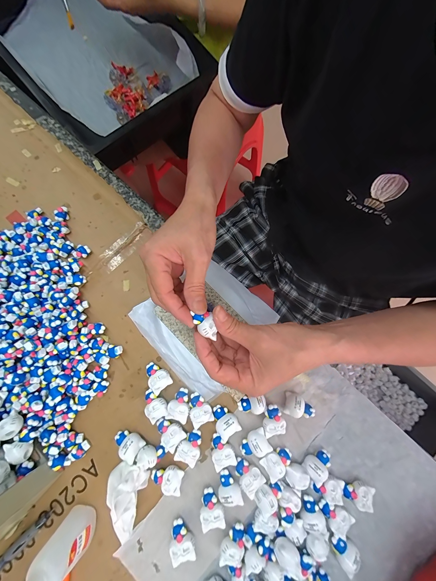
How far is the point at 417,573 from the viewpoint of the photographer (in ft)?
0.797

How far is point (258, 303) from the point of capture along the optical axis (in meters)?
0.303

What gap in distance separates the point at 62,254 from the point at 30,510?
29.7 centimetres

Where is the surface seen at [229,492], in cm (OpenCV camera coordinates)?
(1.2, 21.7, 24.5)

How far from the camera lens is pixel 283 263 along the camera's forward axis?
44.2 cm

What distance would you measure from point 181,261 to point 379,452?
32.4 cm

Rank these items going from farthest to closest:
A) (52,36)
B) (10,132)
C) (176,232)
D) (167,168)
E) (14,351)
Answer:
(167,168) → (52,36) → (10,132) → (14,351) → (176,232)

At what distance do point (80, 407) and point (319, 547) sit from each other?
0.301 metres

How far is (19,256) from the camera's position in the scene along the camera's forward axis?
0.980 feet

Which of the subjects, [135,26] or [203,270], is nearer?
[203,270]

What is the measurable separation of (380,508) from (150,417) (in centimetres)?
28.2

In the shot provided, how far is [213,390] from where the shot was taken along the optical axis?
10.79 inches

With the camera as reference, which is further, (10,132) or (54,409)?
(10,132)

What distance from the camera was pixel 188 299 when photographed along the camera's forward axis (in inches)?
8.46

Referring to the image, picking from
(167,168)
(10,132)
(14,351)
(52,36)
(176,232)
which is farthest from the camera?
(167,168)

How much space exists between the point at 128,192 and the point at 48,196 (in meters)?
0.110

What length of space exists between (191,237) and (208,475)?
268 mm

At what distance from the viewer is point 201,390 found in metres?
0.273

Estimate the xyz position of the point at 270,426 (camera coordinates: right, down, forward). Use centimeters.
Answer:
(5.9, 15.4, 25.8)

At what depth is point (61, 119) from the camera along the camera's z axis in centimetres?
39.8

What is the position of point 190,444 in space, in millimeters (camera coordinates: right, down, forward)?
(-31, 173, 257)

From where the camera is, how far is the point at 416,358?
24.1cm
